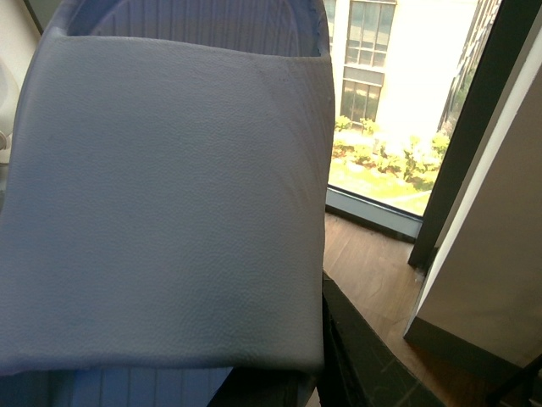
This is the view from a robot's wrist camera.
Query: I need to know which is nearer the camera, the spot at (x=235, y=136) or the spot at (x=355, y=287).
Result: the spot at (x=235, y=136)
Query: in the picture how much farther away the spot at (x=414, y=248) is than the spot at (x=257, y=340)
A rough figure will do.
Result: approx. 36 inches
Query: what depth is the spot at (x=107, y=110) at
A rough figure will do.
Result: approx. 3 inches
